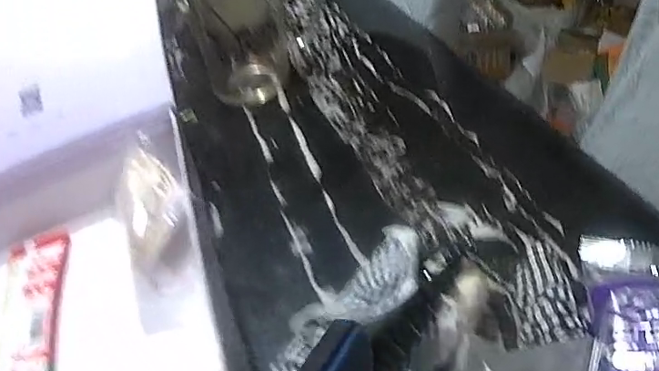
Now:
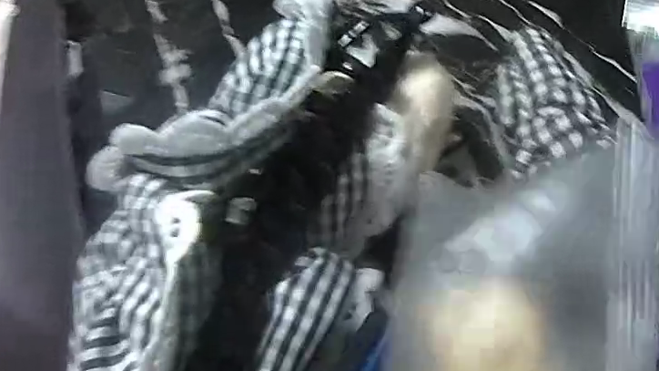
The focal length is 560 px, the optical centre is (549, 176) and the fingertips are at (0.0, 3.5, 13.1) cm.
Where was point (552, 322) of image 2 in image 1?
out of view
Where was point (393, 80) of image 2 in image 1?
[452, 280]
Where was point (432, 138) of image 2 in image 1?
[473, 315]
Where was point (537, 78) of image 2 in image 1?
[538, 279]
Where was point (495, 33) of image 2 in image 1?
[518, 238]
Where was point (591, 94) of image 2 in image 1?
[570, 291]
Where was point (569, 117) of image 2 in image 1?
[554, 307]
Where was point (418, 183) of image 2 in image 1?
[464, 340]
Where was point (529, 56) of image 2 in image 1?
[535, 265]
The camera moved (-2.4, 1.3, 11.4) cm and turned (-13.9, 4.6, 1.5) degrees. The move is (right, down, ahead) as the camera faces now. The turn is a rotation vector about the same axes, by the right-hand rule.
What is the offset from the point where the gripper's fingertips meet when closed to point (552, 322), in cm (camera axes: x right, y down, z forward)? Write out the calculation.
In image 1: out of view, so can't triangulate
Depth: about 10.0 cm
Right of the camera = (x - centre x) * depth / focal length = (552 - 549) * 10.0 / 560 = 0.1 cm
Down from the camera = (y - centre y) * depth / focal length = (322 - 176) * 10.0 / 560 = 2.6 cm
Offset = (right, down, depth) - fingertips = (0.1, 2.6, 10.0) - (0.0, 3.5, 13.1) = (0.1, -0.9, -3.1) cm
Between the fingers? maybe
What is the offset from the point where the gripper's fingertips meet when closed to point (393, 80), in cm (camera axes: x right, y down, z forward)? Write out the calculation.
In image 1: (452, 280)
Lens distortion: too large to triangulate
Depth: about 14.0 cm
Right of the camera = (x - centre x) * depth / focal length = (393 - 549) * 14.0 / 560 = -3.9 cm
Down from the camera = (y - centre y) * depth / focal length = (80 - 176) * 14.0 / 560 = -2.4 cm
Offset = (right, down, depth) - fingertips = (-3.9, -2.4, 14.0) - (0.0, 3.5, 13.1) = (-3.9, -5.9, 0.9) cm
Between the fingers? no
